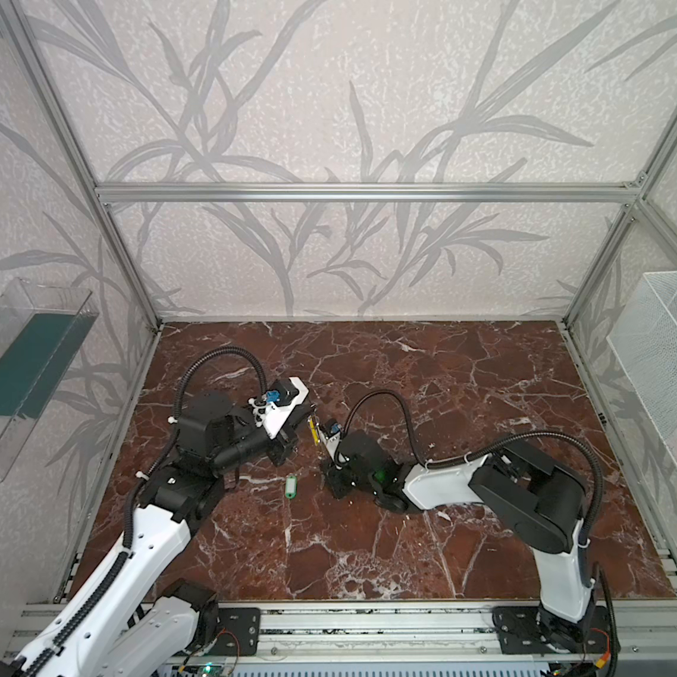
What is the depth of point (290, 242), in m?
1.090
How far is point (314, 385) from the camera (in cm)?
109.7
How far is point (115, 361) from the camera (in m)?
1.099
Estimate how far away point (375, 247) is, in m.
1.105
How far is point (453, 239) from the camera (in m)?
1.091
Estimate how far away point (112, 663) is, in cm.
50.0
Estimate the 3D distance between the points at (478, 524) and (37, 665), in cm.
73.4
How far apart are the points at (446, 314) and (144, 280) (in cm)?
84.1
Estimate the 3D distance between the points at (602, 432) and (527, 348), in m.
0.278
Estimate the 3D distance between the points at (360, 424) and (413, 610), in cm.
38.9
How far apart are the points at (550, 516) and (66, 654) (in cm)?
51.2
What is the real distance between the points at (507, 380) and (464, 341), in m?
0.157
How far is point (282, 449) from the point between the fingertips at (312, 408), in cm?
11.0
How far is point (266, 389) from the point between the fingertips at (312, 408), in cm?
14.8
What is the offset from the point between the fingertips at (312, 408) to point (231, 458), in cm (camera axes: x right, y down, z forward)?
-10.5, 5.6, -11.7
